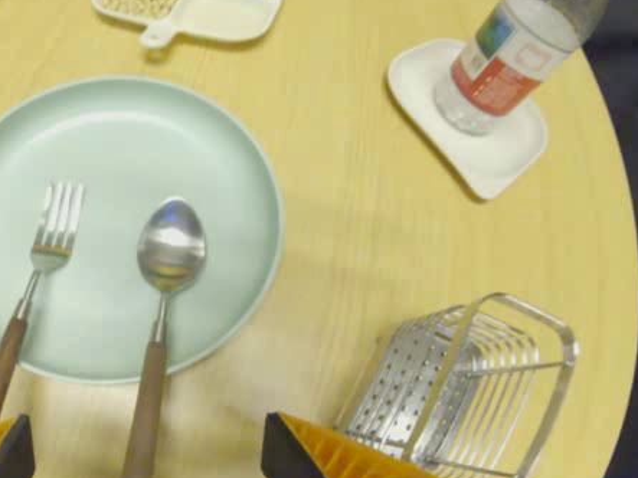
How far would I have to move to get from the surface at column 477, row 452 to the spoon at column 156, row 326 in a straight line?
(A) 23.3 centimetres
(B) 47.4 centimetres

A

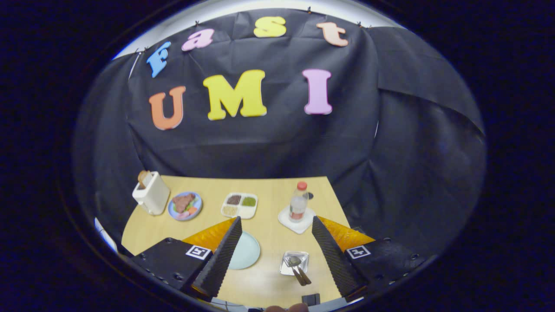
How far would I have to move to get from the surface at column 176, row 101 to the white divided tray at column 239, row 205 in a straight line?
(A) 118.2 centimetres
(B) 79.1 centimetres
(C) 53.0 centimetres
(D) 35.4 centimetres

B

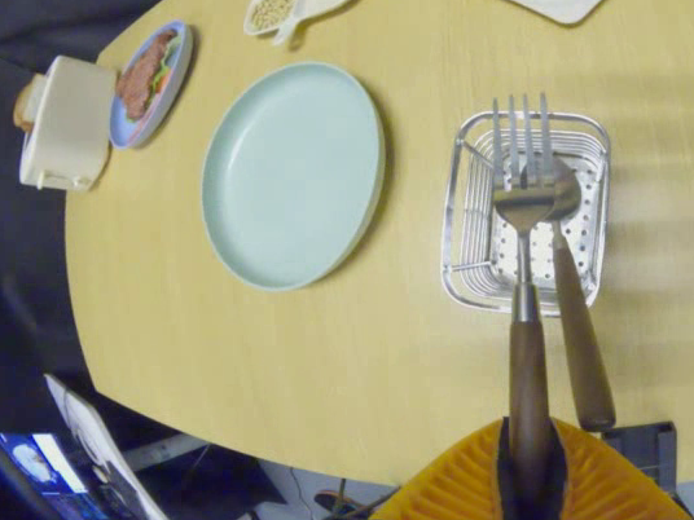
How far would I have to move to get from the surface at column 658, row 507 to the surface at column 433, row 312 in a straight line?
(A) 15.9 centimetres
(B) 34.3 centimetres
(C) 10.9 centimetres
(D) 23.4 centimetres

D

